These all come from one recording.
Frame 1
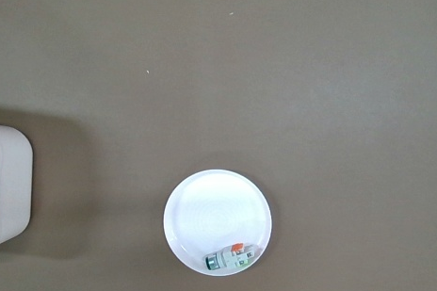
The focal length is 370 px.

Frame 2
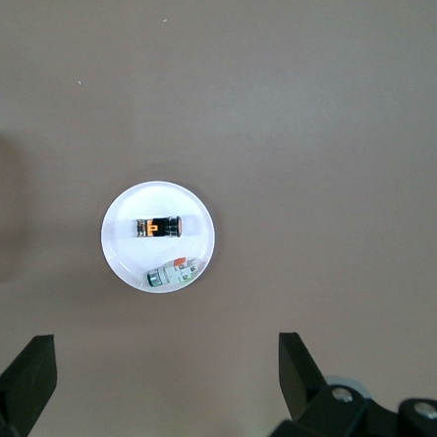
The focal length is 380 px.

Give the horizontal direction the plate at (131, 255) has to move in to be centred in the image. right
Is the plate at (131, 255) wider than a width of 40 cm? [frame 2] No
